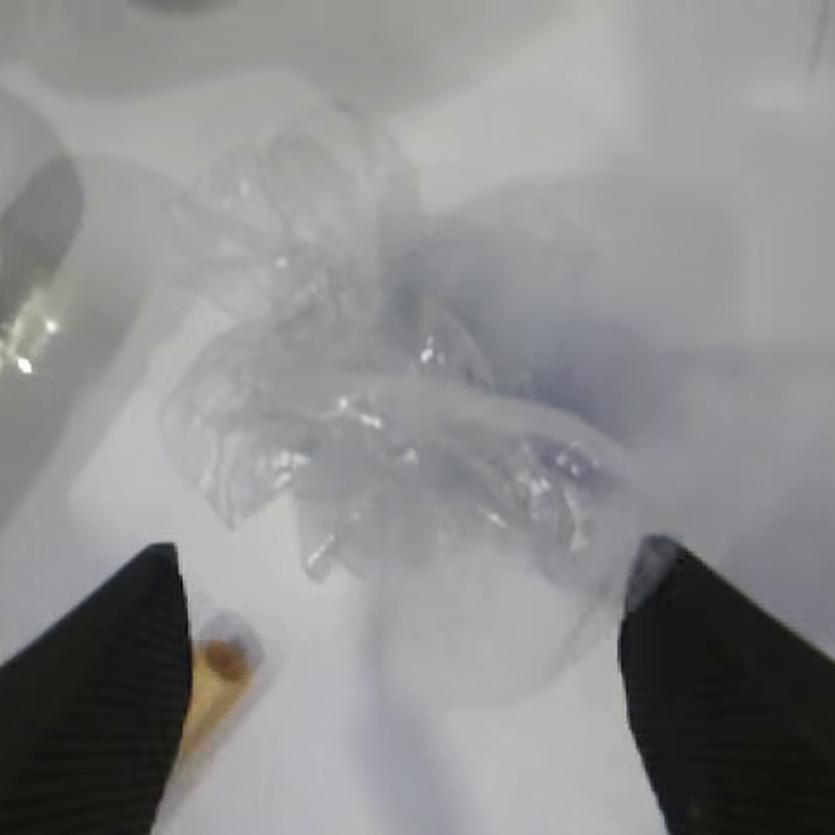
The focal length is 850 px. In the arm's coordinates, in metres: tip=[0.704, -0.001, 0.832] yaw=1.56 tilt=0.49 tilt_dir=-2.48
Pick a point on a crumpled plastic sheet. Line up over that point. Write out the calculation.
Crumpled plastic sheet: at (371, 453)
Where the gripper would land: (455, 516)
Offset right in the image ~ -0.016 m
Offset up in the image ~ 0.011 m
Image right, in the arm's axes = (cos(yaw), sin(yaw)) = (cos(1.56), sin(1.56)) = (0.011, 1.000)
Image up, in the arm's axes = (-sin(yaw), cos(yaw)) = (-1.000, 0.011)
Move = offset right * image right + offset up * image up = -0.016 * (0.011, 1.000) + 0.011 * (-1.000, 0.011) = (-0.011, -0.016) m
New position = tip + move = (0.704, -0.001) + (-0.011, -0.016) = (0.693, -0.017) m
Distance to move = sqrt((-0.011)**2 + (-0.016)**2) = 0.019 m
Lined up before moving (within 0.02 m)? 0.019 < 0.02, so yes
